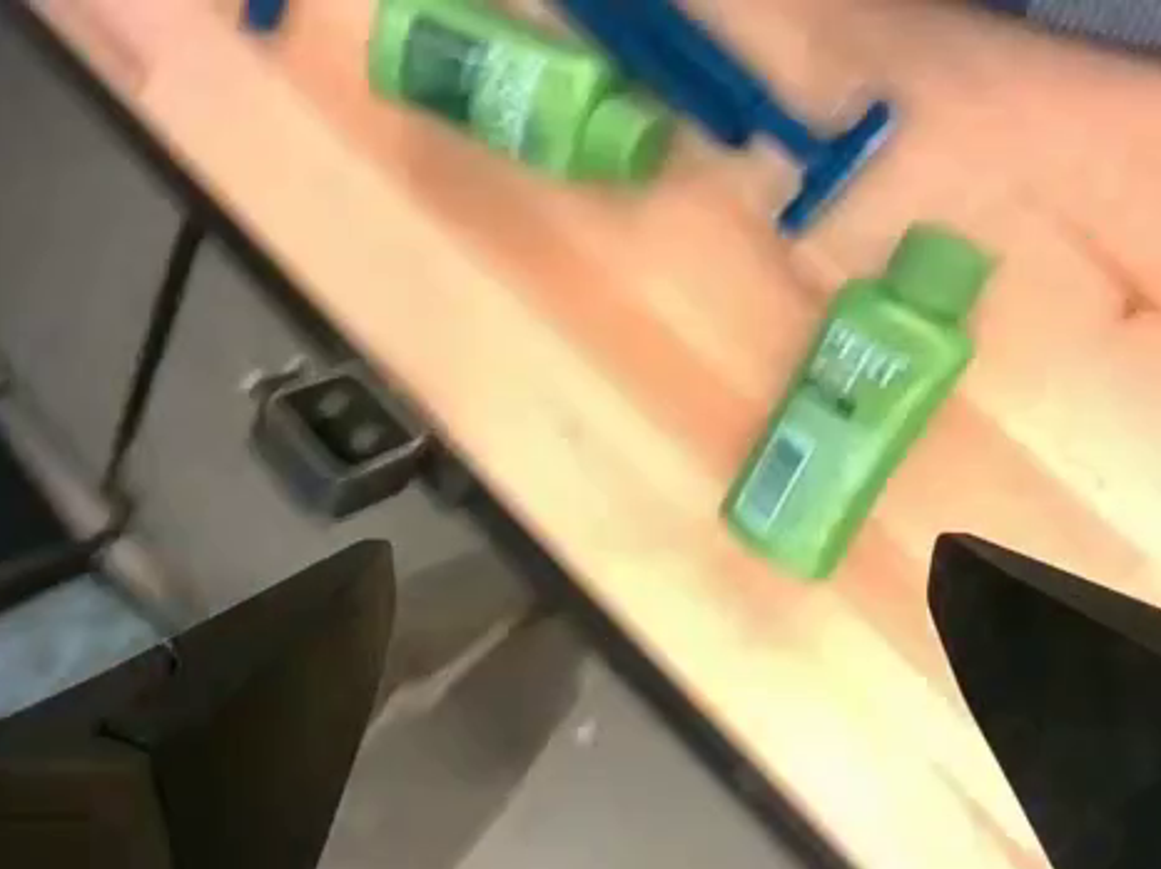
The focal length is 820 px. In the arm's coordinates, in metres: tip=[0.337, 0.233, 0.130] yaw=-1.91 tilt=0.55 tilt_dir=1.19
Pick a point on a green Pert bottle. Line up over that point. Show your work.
Green Pert bottle: pixel (893, 349)
Where the gripper would land: (889, 391)
Gap right in the picture ≈ -0.001 m
Gap up in the picture ≈ 0.009 m
Picture right, in the arm's axes = (cos(yaw), sin(yaw)) = (cos(-1.91), sin(-1.91)) = (-0.333, -0.943)
Picture up, in the arm's axes = (-sin(yaw), cos(yaw)) = (0.943, -0.333)
Move = gap right × picture right + gap up × picture up = -0.001 × (-0.333, -0.943) + 0.009 × (0.943, -0.333) = (0.009, -0.002) m
Goal = tip + move = (0.337, 0.233) + (0.009, -0.002) = (0.346, 0.231) m
Length of the move = √(0.009² + (-0.002)²) = 0.009 m
Lined up already (within 0.02 m)? 0.009 < 0.02, so yes
